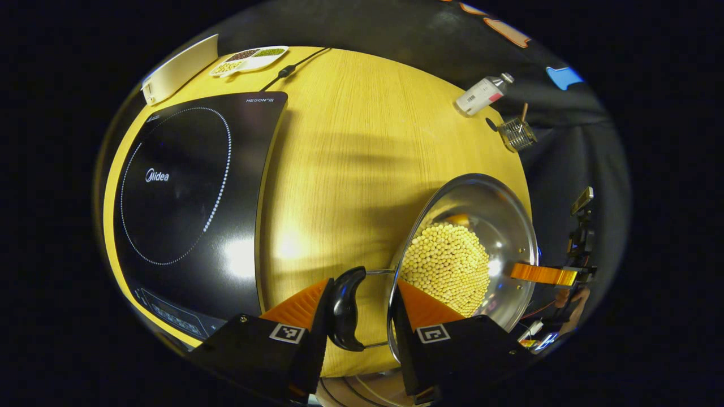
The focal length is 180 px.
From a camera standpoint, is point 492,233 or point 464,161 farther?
point 464,161

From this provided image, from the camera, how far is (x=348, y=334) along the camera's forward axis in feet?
0.292

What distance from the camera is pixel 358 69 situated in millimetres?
262

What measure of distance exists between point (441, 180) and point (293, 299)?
251 millimetres

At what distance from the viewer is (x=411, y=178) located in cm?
23.4

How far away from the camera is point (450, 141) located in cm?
28.3

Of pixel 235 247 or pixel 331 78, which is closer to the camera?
pixel 235 247

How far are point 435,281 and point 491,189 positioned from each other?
14.6 cm

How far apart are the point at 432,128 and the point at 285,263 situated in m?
0.320

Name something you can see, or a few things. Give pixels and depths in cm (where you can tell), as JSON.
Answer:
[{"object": "table", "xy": [350, 158], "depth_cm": 21.3}, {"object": "pot", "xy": [498, 225], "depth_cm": 20.9}, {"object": "induction cooktop", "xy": [186, 192]}]

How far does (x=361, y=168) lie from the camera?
215 millimetres

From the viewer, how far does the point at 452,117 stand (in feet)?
1.015

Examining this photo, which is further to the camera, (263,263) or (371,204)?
(371,204)

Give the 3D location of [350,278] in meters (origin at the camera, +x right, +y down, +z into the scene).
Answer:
(-0.009, 0.057, 0.118)

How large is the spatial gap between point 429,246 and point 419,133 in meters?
0.199

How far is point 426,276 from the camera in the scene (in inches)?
7.44

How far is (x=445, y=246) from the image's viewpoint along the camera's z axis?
20.8 cm

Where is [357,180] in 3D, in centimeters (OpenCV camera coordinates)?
(-0.6, -3.5, 21.0)
